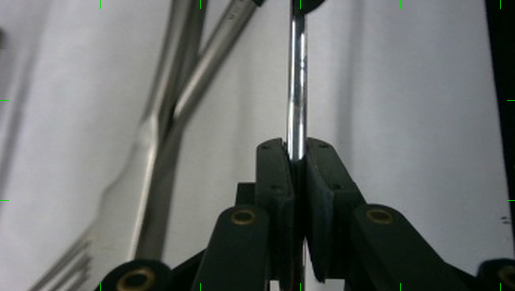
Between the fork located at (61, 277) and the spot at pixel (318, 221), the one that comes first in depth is the spot at pixel (318, 221).
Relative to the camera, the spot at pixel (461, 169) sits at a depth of 5.0 inches.
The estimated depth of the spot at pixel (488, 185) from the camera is 4.9 inches.
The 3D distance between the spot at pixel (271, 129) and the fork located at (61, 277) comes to 4.5 inches.
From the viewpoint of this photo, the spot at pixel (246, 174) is 5.6 inches away.
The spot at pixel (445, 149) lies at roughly 5.1 inches from the camera.
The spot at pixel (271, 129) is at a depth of 5.7 inches.
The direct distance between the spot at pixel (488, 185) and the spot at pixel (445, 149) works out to 0.8 inches.
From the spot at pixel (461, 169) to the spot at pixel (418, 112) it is 1.1 inches.
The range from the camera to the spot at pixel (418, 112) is 5.3 inches.
